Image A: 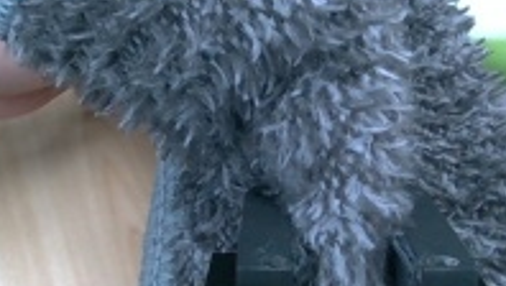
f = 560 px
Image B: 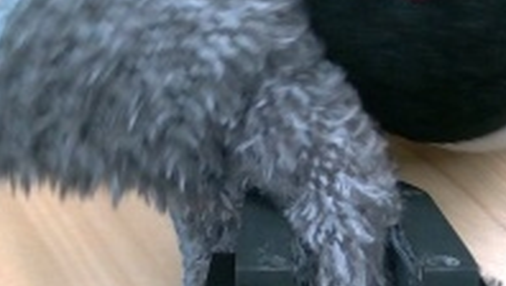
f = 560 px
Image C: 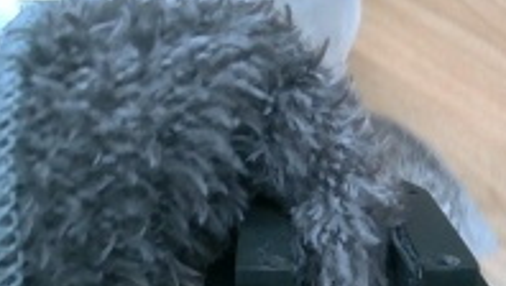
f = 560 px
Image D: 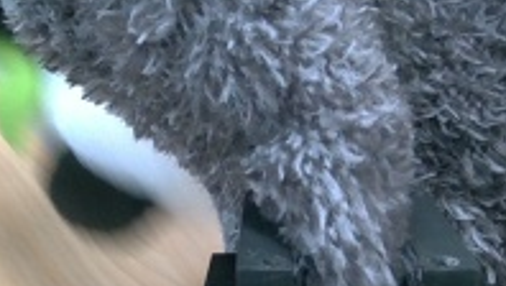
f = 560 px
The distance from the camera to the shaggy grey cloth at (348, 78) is 8.3 cm.
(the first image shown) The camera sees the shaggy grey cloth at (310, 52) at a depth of 9.1 cm.
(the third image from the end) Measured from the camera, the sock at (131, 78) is 9.3 cm away.
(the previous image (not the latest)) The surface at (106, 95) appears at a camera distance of 9.1 cm.
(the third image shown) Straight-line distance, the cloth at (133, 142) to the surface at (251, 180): 2.0 cm.
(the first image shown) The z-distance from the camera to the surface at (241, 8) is 9.2 cm.
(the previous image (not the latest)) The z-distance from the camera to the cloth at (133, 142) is 9.0 cm.
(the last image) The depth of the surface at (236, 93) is 8.6 cm.
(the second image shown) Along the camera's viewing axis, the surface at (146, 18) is 9.3 cm out.
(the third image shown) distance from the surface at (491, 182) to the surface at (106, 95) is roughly 13.4 cm
